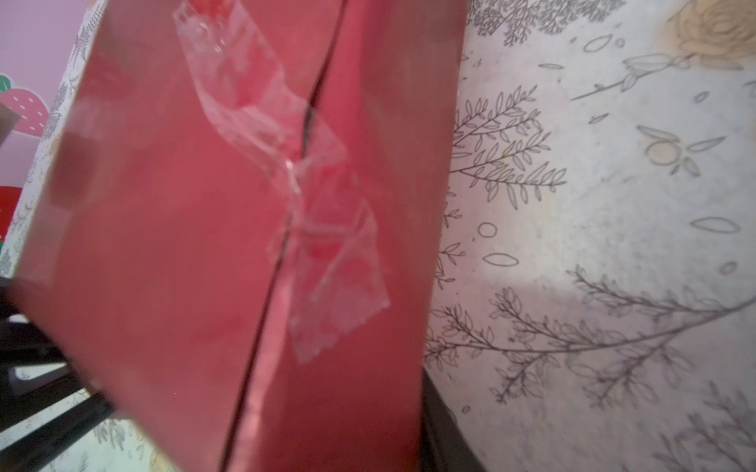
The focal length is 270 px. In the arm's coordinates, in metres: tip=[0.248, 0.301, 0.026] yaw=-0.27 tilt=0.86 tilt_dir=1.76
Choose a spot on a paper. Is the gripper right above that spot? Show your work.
Paper: pixel (205, 245)
Where the gripper would land: (387, 372)
Offset right in the picture ~ -0.017 m
Offset up in the picture ~ 0.037 m
Picture right, in the arm's axes = (cos(yaw), sin(yaw)) = (cos(-0.27), sin(-0.27)) = (0.964, -0.267)
Picture up, in the arm's axes = (-sin(yaw), cos(yaw)) = (0.267, 0.964)
Move = offset right * picture right + offset up * picture up = -0.017 * (0.964, -0.267) + 0.037 * (0.267, 0.964) = (-0.007, 0.040) m
Goal = tip + move = (0.248, 0.301) + (-0.007, 0.040) = (0.241, 0.341) m
Distance to move = sqrt((-0.007)**2 + 0.040**2) = 0.041 m
Lined up (within 0.02 m)? 0.041 >= 0.02, so no
